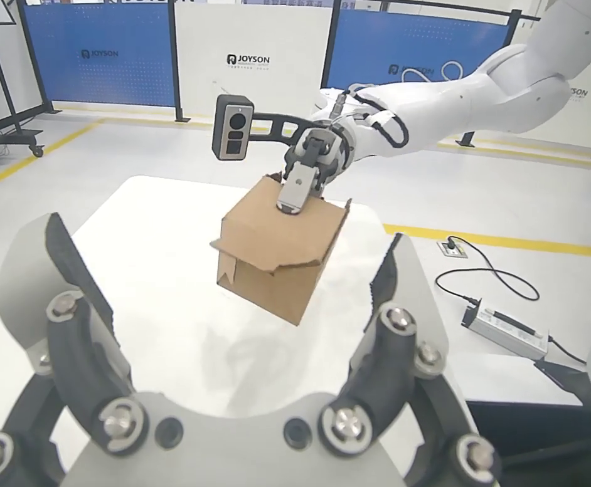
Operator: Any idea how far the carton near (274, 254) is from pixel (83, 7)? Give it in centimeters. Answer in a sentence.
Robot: A string stretched from the carton near (274, 254) to pixel (83, 7) would measure 355 centimetres.
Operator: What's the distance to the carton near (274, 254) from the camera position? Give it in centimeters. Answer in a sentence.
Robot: The z-distance from the camera to the carton near (274, 254) is 22 centimetres.
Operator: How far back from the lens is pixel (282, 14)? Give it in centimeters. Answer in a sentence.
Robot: From the look of it, pixel (282, 14) is 245 centimetres from the camera.
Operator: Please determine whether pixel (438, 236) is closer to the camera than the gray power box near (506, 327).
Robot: no
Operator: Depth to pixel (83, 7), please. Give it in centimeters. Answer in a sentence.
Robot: Along the camera's viewing axis, pixel (83, 7) is 225 centimetres out.
